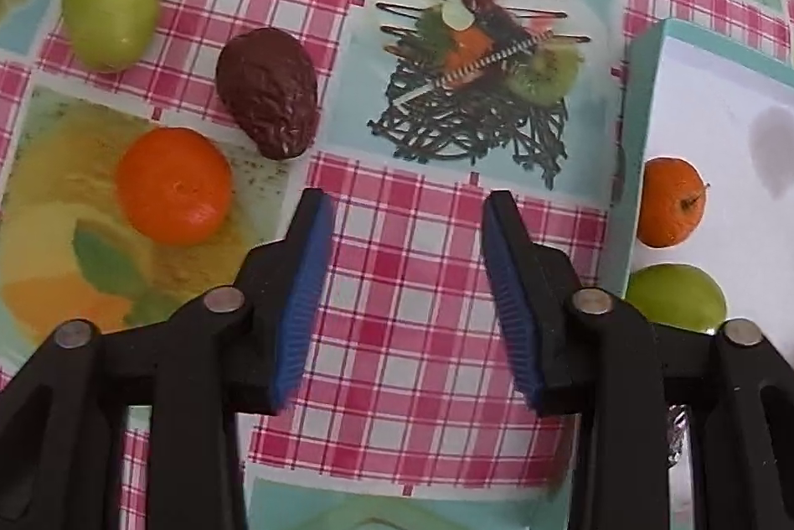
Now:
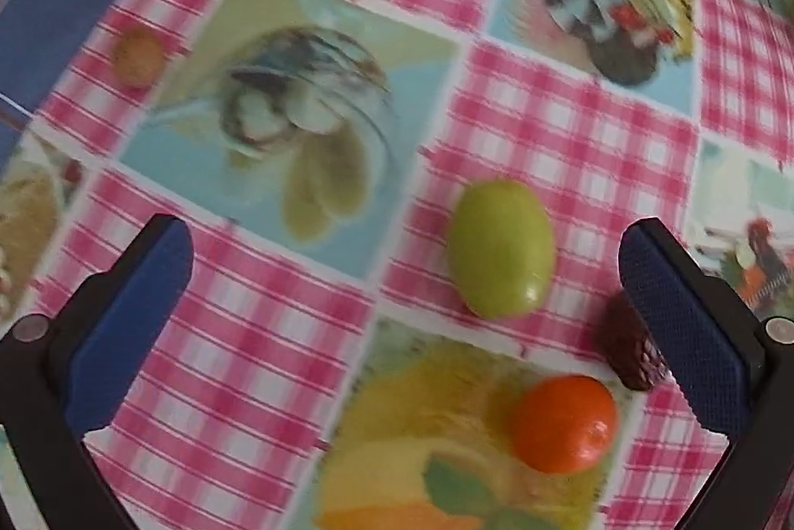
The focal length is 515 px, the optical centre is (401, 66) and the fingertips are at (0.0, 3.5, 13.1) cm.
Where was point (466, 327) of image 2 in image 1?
[103, 90]
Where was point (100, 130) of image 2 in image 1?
out of view
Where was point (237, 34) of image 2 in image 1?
out of view
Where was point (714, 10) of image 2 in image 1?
out of view
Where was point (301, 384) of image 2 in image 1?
out of view
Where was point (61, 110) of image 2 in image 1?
out of view
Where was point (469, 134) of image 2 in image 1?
out of view
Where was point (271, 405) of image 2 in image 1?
out of view
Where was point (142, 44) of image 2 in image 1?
out of view
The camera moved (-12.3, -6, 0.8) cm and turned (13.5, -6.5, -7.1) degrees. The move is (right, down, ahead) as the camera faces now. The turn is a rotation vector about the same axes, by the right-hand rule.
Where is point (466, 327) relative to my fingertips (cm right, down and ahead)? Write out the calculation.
In image 1: (103, 90)
Lens distortion: too large to triangulate
Estimated depth: about 17.4 cm
Right of the camera: about 2.5 cm
Down from the camera: about 9.7 cm
Offset = (right, down, depth) - fingertips = (2.5, 9.7, 17.4) - (0.0, 3.5, 13.1) = (2.5, 6.2, 4.3) cm
Between the fingers? no
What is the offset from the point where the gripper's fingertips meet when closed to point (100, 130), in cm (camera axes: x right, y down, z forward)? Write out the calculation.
In image 1: out of view, so can't triangulate
Estimated depth: about 19.3 cm
Right of the camera: about -13.0 cm
Down from the camera: about 2.7 cm
Offset = (right, down, depth) - fingertips = (-13.0, 2.7, 19.3) - (0.0, 3.5, 13.1) = (-13.0, -0.8, 6.2) cm
Between the fingers? no
